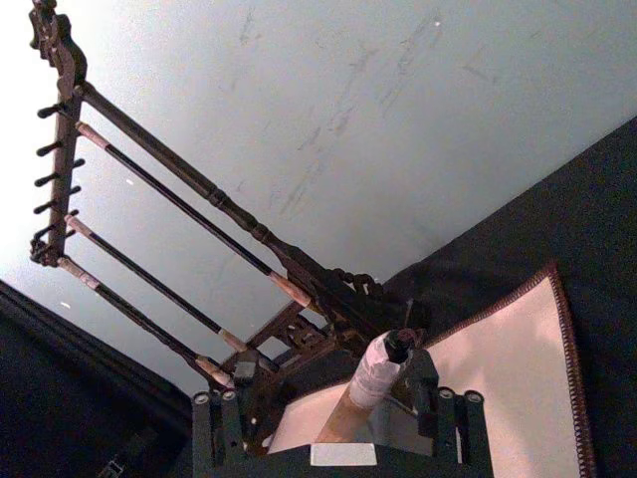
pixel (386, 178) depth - 40 cm
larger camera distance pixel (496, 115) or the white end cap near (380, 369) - pixel (496, 115)
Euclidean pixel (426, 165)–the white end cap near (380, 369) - 27 cm
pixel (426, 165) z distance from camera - 38 cm
